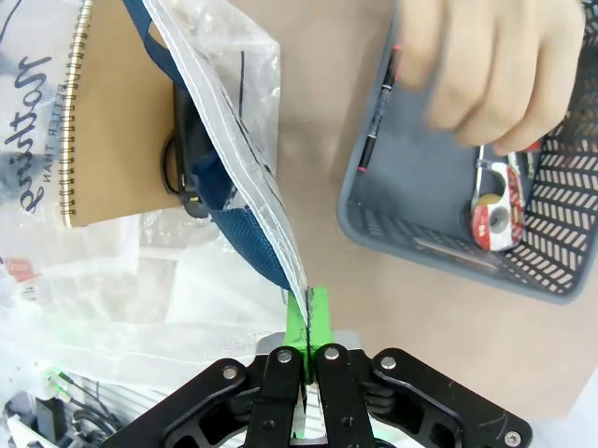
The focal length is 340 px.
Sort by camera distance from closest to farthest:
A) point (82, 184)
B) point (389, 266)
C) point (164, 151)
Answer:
point (82, 184)
point (164, 151)
point (389, 266)

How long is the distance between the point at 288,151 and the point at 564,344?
1.484 feet

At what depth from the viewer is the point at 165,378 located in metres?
0.40

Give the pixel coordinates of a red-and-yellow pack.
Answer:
(496,211)

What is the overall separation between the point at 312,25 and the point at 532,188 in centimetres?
30.1

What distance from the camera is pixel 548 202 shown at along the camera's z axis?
0.29m

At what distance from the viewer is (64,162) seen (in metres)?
0.21

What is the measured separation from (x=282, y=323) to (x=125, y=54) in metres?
0.31

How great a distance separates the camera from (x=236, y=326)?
37.1cm

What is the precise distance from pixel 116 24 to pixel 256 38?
0.15 m

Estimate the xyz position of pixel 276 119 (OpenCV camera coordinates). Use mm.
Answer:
(-24, -112, 330)

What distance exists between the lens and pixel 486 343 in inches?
14.02

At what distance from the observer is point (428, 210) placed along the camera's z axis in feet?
1.10

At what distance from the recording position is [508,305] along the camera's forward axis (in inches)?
13.63

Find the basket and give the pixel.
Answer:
(410, 187)

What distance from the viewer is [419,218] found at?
1.106 ft

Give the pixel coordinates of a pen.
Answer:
(378, 121)

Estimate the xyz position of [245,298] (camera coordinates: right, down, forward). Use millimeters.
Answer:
(-60, 75, 365)

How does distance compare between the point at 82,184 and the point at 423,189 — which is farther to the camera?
the point at 423,189

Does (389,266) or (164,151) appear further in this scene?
(389,266)
